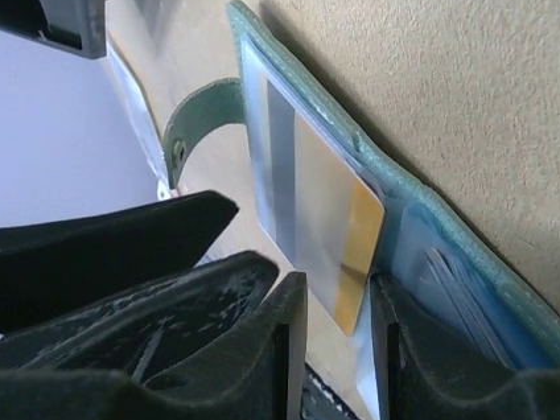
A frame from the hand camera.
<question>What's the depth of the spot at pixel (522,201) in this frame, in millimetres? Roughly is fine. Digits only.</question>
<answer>83</answer>
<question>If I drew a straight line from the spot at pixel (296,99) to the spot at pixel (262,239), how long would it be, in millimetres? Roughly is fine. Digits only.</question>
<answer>162</answer>
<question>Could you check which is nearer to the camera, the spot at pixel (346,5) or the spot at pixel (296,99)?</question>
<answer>spot at pixel (346,5)</answer>
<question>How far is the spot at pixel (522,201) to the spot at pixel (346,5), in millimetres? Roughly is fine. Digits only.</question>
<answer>53</answer>
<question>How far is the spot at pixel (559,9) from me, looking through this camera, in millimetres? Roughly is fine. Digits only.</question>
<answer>61</answer>
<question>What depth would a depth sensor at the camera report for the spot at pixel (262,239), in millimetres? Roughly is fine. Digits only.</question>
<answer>287</answer>
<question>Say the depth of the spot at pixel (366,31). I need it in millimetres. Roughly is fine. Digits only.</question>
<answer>103</answer>
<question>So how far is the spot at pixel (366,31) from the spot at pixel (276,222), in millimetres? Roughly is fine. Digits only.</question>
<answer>103</answer>
